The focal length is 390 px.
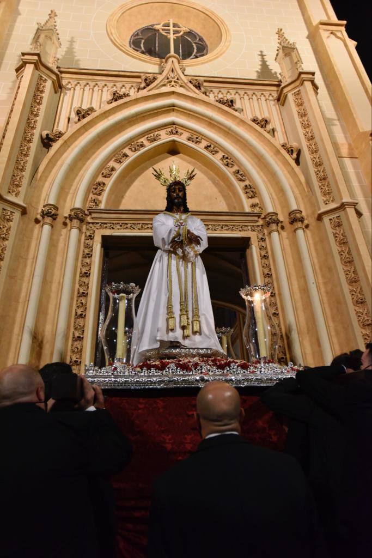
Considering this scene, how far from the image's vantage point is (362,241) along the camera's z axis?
19.3 feet

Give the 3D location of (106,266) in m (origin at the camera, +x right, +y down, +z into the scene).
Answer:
(-1.36, -0.21, 6.69)

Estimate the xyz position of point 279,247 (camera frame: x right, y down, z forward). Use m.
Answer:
(1.54, -0.52, 6.44)

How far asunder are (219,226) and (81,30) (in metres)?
6.73

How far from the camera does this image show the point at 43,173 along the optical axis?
6.68 metres

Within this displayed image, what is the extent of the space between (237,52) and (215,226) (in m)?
5.64

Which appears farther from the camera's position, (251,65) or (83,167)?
(251,65)

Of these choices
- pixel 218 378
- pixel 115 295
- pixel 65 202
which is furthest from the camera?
pixel 65 202

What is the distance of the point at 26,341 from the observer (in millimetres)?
5176

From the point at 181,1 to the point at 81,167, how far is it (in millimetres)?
7083

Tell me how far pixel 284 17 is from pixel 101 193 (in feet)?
25.6

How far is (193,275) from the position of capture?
5.07 meters

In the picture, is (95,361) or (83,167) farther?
(83,167)

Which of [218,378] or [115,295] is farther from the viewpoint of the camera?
[115,295]

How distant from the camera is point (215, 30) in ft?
34.5

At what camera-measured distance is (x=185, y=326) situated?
15.0 ft

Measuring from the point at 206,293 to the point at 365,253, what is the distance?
2548 mm

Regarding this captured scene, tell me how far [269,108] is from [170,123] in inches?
86.7

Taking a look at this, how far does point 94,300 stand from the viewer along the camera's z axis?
19.5 ft

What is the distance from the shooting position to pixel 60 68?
27.3ft

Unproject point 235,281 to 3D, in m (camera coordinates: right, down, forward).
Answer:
(1.21, 0.06, 9.51)

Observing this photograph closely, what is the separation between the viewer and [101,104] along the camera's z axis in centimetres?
805

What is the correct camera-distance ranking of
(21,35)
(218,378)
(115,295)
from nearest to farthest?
(218,378) → (115,295) → (21,35)
